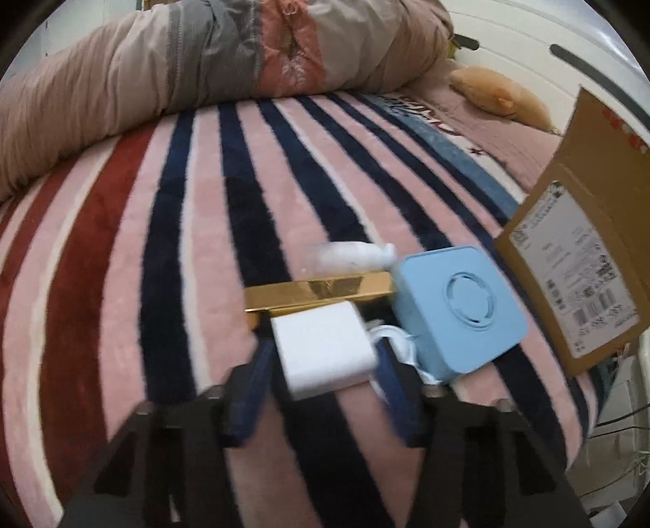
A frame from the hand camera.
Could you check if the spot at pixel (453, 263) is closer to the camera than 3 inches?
No
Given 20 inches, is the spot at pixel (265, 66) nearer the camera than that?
Yes
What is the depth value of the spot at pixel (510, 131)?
12.9 inches
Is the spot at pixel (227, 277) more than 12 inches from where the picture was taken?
No
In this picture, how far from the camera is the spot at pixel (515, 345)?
5.6 inches
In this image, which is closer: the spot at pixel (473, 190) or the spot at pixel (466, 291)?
The spot at pixel (466, 291)
